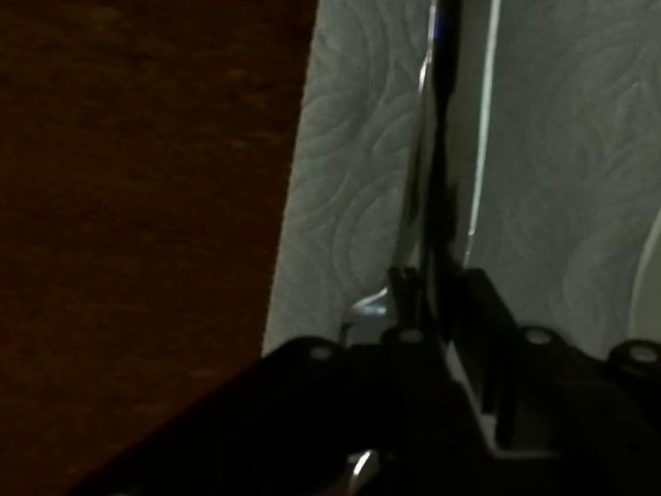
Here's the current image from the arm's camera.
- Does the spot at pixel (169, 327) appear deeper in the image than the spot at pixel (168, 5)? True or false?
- true
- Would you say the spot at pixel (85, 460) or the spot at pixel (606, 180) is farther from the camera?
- the spot at pixel (85, 460)
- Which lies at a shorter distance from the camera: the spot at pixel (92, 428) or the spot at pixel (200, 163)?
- the spot at pixel (200, 163)
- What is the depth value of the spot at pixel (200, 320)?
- approx. 22.1 cm
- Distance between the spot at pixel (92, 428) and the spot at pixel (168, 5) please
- approx. 15.9 cm
